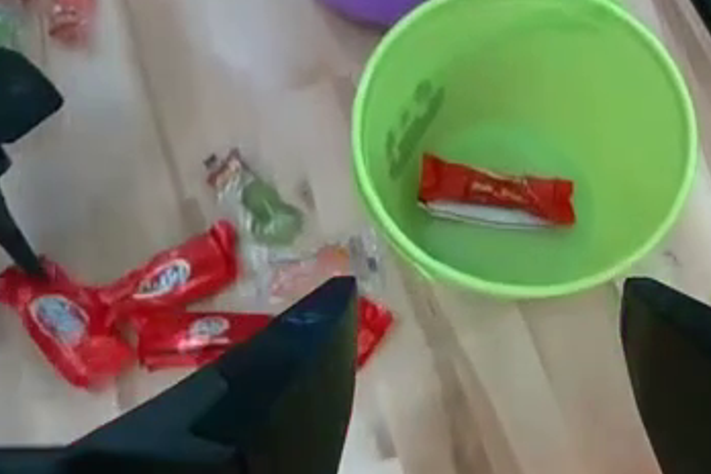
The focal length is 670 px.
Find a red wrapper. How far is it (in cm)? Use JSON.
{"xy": [472, 195], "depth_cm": 37.5}
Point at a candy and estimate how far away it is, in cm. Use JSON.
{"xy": [191, 272], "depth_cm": 36.3}
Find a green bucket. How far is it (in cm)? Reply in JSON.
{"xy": [522, 82], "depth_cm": 36.9}
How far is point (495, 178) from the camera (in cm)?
37.8
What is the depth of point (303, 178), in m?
0.395
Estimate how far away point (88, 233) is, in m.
0.382
